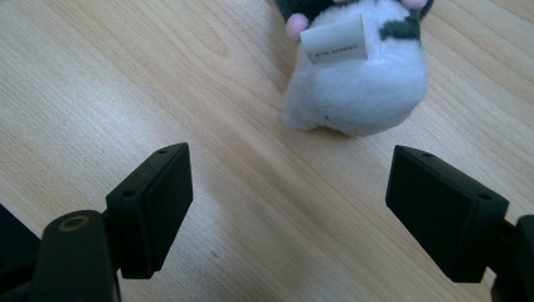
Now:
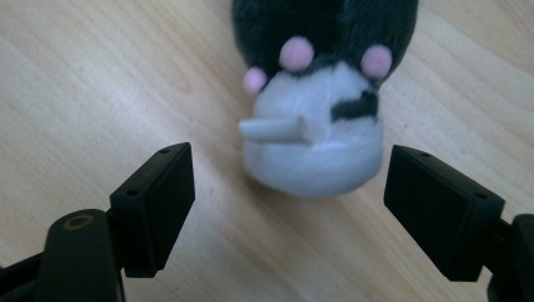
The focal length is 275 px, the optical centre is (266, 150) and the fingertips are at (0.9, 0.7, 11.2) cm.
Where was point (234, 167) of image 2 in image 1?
[271, 127]
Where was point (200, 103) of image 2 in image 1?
[237, 65]
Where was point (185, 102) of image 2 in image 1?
[222, 64]
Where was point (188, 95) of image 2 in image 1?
[225, 57]
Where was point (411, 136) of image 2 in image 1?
[439, 91]
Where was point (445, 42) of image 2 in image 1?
[463, 3]
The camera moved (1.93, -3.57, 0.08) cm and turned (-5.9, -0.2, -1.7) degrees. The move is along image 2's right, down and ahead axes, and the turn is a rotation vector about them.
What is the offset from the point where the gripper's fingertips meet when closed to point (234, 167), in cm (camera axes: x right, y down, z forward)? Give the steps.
Match in image 1: (271, 127)
Lens distortion: small
Corrected for the turn = (271, 127) rotated by (5.9, 0.2, 1.7) degrees = (273, 98)
Parallax in y = 98 - 167 = -69 px
Pixels from centre = 98 - 150 = -52 px
Depth = (focal length * move down - pixels from centre * move ahead) / parallax = (275 * (-3.57) - (-52) * 0.08) / (-69) = (-981.75 - (-4.16)) / (-69) = -977.59 / (-69) = 14.2 cm
Right of the camera = (x - centre x) * depth / focal length = (234 - 266) * 14.2 / 275 = -1.7 cm
Down from the camera = (y - centre y) * depth / focal length = (167 - 150) * 14.2 / 275 = 0.9 cm
From the fingertips = (right, down, depth) - fingertips = (-1.7, 0.9, 14.2) - (0.9, 0.7, 11.2) = (-2.6, 0.2, 3.0) cm
Would closing now pinch that exact spot? no
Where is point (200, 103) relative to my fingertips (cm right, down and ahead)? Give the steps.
Match in image 1: (237, 65)
Lens distortion: small
Corrected for the turn = (237, 65) rotated by (5.9, 0.2, 1.7) degrees = (240, 32)
Parallax in y = 32 - 103 = -71 px
Pixels from centre = 32 - 150 = -118 px
Depth = (focal length * move down - pixels from centre * move ahead) / parallax = (275 * (-3.57) - (-118) * 0.08) / (-71) = (-981.75 - (-9.44)) / (-71) = -972.31 / (-71) = 13.7 cm
Right of the camera = (x - centre x) * depth / focal length = (200 - 266) * 13.7 / 275 = -3.3 cm
Down from the camera = (y - centre y) * depth / focal length = (103 - 150) * 13.7 / 275 = -2.3 cm
From the fingertips = (right, down, depth) - fingertips = (-3.3, -2.3, 13.7) - (0.9, 0.7, 11.2) = (-4.2, -3.0, 2.5) cm
Would closing now pinch that exact spot? no
